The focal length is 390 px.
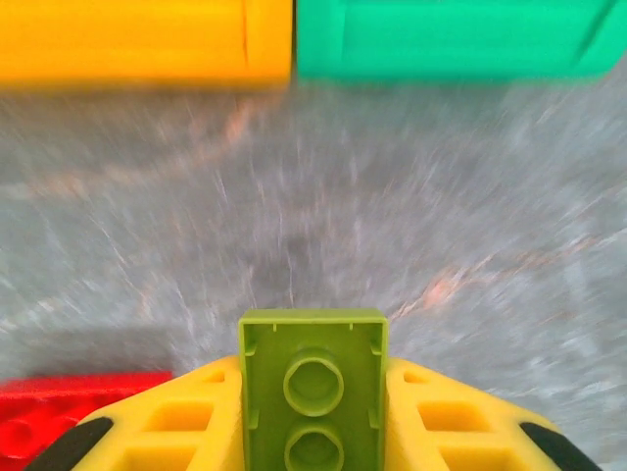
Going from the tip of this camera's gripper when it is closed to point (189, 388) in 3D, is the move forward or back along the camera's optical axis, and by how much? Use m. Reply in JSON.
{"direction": "back", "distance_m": 0.018}

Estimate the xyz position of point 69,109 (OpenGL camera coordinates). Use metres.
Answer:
(-0.102, 0.054, -0.162)

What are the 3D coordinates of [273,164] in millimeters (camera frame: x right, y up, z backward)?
(-15, 31, -165)

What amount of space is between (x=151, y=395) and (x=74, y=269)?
110 mm

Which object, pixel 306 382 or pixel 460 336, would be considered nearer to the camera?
pixel 306 382

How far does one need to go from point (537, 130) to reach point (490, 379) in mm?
112

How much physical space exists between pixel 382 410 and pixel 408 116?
0.427 ft

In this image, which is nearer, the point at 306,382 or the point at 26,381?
the point at 306,382

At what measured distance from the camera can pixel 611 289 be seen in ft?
0.557

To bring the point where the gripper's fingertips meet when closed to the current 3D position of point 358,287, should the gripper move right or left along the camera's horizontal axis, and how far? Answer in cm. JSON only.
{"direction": "right", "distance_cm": 2.0}

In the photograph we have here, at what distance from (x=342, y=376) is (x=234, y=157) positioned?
110 millimetres

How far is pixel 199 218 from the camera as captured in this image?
16.2 centimetres

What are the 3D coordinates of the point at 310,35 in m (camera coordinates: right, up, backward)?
(0.000, 0.066, -0.127)

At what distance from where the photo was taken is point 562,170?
0.173m

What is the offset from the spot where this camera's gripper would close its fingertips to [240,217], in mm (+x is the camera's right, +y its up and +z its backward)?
(-30, 43, -69)

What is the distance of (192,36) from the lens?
0.417 ft

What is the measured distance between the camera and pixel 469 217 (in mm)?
169

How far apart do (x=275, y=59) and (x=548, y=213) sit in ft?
0.441

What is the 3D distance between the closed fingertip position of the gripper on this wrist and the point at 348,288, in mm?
72

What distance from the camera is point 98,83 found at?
0.139m

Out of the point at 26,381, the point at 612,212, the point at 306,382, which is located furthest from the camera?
the point at 612,212

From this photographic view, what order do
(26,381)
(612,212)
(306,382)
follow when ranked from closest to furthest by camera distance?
(306,382) < (26,381) < (612,212)

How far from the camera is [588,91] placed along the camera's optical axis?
0.176 metres

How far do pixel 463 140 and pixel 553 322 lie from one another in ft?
0.291

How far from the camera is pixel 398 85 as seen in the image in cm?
17.1

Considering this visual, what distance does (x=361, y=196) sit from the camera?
166 millimetres
